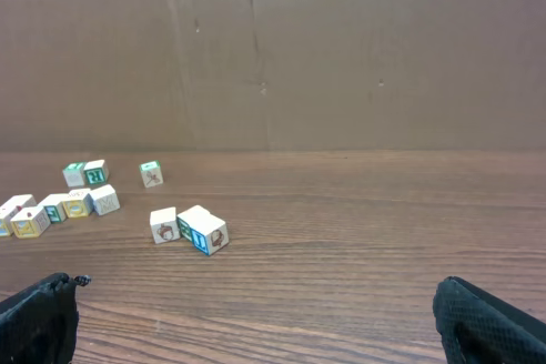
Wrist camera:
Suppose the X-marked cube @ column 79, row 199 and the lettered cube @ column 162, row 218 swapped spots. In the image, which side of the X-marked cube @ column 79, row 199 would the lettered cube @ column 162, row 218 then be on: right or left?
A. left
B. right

A

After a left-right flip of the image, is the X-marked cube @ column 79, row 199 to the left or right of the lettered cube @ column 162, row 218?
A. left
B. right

B

